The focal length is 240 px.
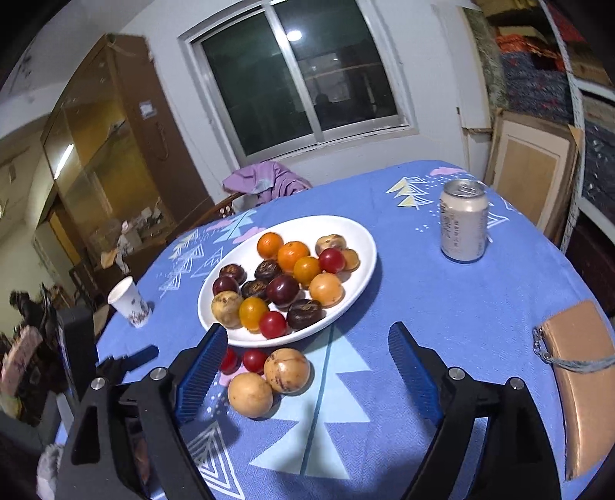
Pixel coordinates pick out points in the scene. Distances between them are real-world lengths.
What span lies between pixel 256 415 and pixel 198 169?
1570 millimetres

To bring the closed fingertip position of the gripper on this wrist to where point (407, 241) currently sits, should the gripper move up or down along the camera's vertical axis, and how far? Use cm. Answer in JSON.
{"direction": "up", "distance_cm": 6.7}

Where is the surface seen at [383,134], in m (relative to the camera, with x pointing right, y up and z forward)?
(0.427, 0.740, 1.182)

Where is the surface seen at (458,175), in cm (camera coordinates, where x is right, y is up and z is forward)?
(32.4, 18.8, 41.5)

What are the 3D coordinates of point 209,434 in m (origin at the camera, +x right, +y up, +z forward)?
(-0.103, -0.176, 0.180)

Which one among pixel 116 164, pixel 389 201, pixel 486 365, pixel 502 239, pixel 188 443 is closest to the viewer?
pixel 486 365

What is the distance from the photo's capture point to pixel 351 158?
4.159 ft

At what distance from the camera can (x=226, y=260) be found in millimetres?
389

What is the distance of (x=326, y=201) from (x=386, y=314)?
0.33 m

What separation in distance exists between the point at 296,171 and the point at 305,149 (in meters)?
0.15

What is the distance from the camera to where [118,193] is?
1335 mm

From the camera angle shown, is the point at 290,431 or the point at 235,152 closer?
the point at 290,431

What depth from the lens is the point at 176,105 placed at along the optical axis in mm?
1086

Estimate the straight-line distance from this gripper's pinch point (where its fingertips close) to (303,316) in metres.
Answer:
0.11

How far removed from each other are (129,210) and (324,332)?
192.0 cm

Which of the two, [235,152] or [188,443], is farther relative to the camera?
[235,152]

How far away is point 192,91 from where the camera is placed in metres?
1.04

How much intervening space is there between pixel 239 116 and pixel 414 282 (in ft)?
5.04

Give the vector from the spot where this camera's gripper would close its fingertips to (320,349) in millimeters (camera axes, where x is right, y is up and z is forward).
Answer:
(11, -53, 106)

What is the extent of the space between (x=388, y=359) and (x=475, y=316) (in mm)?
102

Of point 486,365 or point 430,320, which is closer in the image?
point 486,365

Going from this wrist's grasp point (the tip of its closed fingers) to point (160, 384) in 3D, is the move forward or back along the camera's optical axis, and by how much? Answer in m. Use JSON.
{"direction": "back", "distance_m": 0.066}

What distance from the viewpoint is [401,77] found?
37.75 inches

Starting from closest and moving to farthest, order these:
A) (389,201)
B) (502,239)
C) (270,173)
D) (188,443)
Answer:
(188,443) < (502,239) < (389,201) < (270,173)

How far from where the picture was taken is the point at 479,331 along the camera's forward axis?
0.588ft

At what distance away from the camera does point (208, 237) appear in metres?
0.59

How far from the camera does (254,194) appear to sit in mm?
1142
